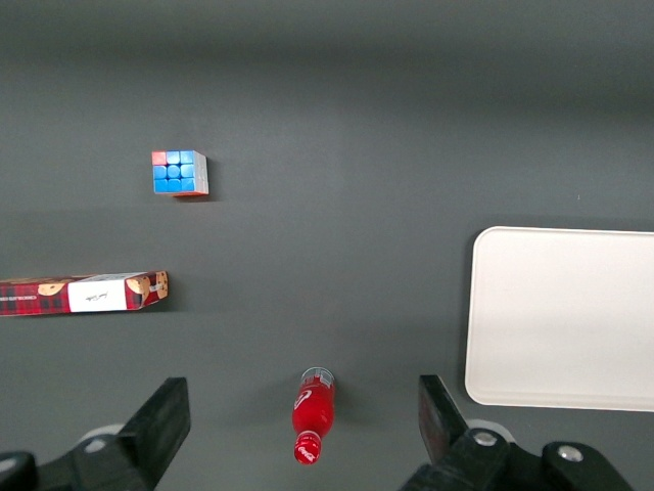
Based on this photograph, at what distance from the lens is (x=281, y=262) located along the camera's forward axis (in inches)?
23.08

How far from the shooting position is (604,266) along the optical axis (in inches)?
22.80

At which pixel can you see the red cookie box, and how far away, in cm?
[83, 295], 50.6 cm

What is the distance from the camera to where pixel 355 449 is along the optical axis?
60.3 cm

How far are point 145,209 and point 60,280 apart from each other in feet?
0.48

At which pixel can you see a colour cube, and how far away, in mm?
(181, 172), 524 mm

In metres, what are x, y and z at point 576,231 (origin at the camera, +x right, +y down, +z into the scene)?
(0.361, -0.028, 0.576)

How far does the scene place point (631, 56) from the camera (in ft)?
1.84

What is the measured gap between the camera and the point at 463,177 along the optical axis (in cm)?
57.5

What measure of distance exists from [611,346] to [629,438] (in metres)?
0.14

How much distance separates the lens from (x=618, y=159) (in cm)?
57.0

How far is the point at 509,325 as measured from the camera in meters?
0.58

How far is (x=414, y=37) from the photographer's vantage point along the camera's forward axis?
0.56 metres

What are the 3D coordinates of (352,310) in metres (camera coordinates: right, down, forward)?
(0.033, 0.088, 0.590)

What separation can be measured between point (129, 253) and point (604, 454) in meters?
0.78

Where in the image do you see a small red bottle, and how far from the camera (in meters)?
(314, 414), 0.450 meters

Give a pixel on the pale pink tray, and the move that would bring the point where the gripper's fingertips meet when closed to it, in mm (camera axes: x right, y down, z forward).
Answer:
[562,318], offset (357, 48, 421)

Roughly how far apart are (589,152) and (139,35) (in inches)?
26.45
